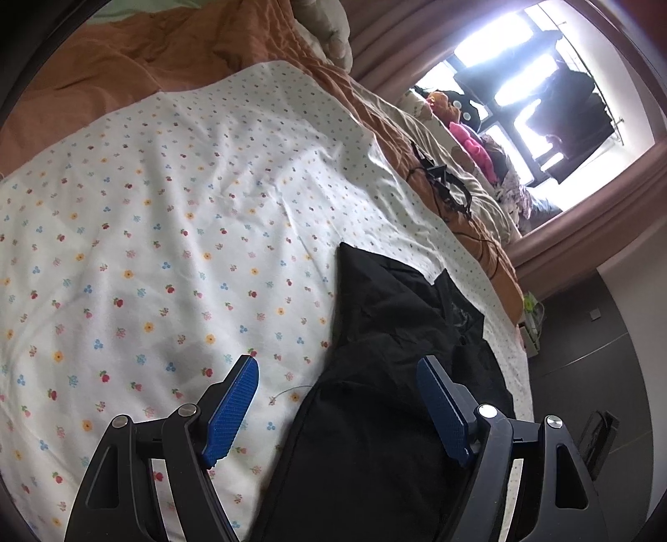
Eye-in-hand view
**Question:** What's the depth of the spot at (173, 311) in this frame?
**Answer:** The camera is 165 mm from the spot at (173, 311).

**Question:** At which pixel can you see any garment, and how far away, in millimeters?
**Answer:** (400, 346), 282 mm

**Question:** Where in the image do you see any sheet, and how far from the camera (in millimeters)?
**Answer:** (174, 200), 201 mm

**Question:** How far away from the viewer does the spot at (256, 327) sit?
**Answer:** About 209 mm.

